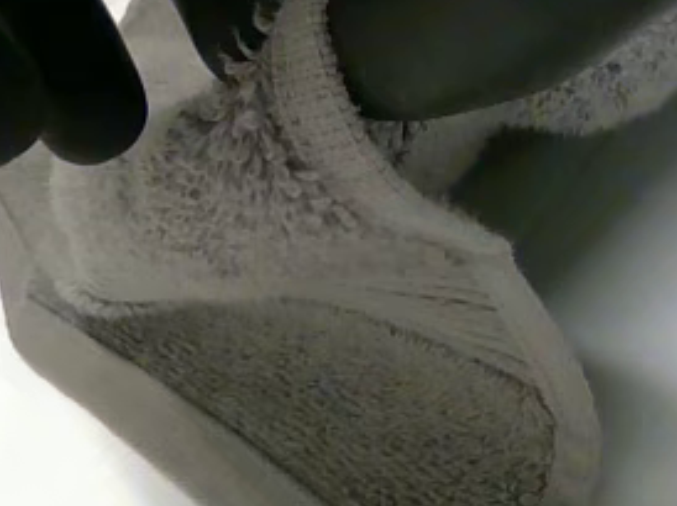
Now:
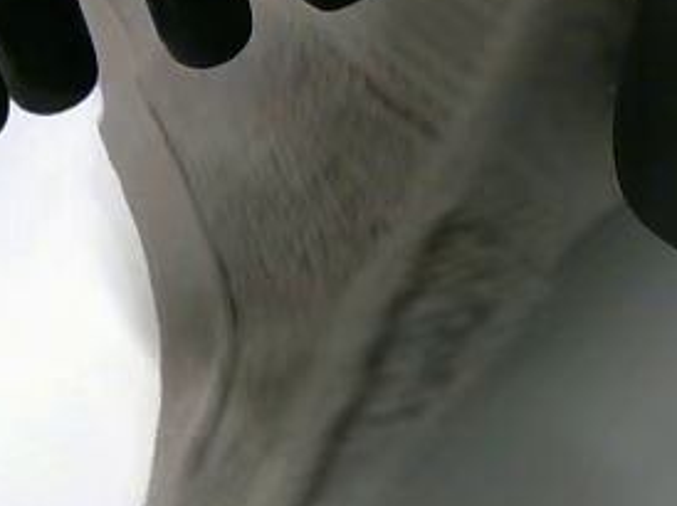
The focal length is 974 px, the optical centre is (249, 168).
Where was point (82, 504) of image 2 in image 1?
out of view
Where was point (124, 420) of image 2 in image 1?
out of view
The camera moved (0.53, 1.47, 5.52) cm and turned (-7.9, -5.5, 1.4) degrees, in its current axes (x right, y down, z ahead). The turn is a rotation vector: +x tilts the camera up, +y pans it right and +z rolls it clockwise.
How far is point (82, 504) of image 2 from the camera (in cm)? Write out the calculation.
In image 1: out of view, so can't triangulate
Depth by eye ≈ 18.8 cm
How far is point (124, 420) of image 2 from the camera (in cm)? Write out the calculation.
In image 1: out of view, so can't triangulate
Depth by eye ≈ 19.6 cm
